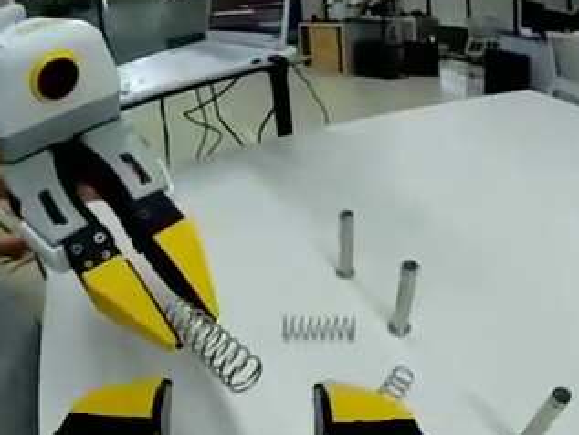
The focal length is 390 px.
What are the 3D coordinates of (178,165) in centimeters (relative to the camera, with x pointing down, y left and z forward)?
(-8.0, 16.9, 57.1)

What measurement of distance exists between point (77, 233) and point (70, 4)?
20.380 feet

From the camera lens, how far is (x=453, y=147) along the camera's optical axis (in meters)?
0.565

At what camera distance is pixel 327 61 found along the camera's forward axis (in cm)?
502.3

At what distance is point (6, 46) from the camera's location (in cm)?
13.1

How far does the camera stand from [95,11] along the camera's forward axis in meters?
4.663

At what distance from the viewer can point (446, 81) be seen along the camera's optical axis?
14.717 feet

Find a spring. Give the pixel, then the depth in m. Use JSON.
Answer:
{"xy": [214, 344], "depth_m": 0.142}

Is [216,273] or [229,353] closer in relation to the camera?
[229,353]

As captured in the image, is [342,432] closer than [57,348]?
Yes

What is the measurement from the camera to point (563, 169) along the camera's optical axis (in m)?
0.481

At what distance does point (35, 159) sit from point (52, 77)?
0.048 meters

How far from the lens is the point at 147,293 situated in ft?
0.496

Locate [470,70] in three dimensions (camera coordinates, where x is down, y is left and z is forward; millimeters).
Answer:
(-1890, -2427, 4442)

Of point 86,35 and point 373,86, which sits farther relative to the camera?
point 373,86

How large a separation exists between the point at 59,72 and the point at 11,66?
0.079 ft

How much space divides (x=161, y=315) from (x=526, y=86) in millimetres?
4591

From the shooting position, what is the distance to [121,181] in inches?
7.21
